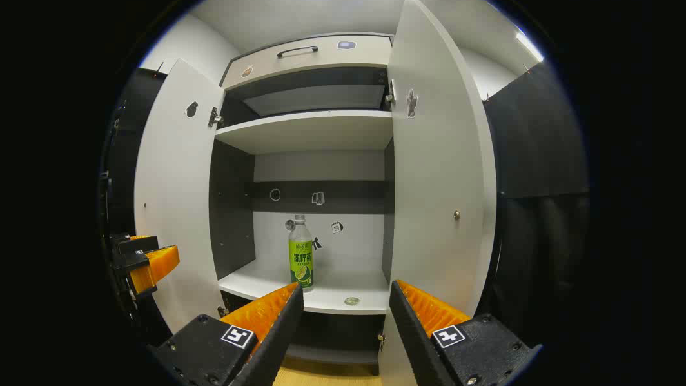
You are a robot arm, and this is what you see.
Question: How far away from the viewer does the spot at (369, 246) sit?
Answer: 63.4 centimetres.

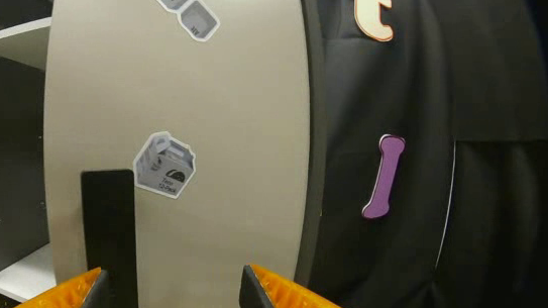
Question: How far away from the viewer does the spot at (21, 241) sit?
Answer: 40.0 centimetres.

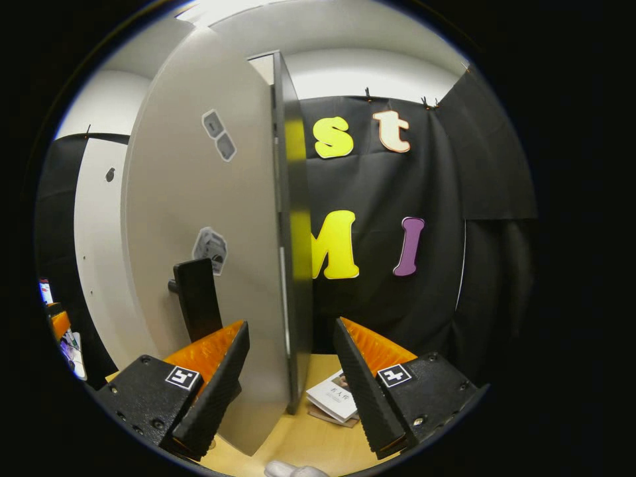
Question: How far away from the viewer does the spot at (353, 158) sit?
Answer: 82.4 centimetres.

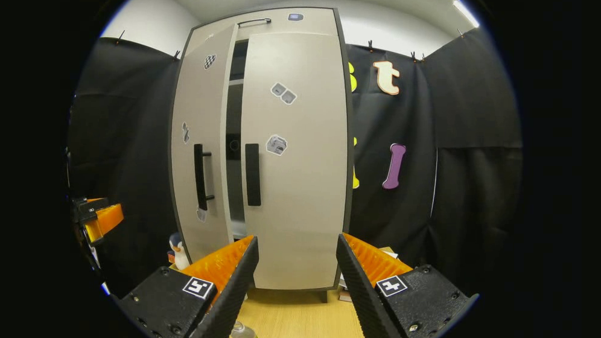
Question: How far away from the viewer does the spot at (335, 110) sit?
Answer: 37.4 centimetres.

